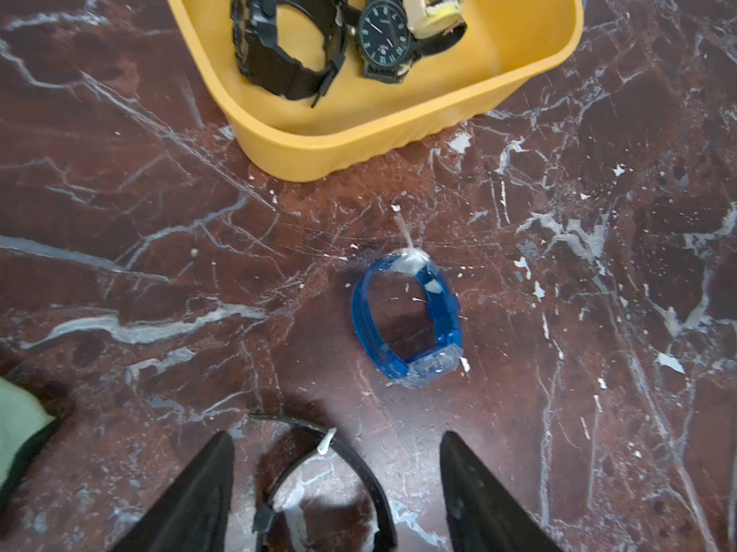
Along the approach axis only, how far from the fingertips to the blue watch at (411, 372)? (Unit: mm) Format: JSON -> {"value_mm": 67}
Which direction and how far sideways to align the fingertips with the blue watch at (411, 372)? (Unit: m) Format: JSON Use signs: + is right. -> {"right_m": 0.039}
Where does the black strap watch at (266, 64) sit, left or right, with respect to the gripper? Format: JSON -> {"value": "left"}
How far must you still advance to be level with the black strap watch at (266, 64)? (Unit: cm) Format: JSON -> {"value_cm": 15.2}
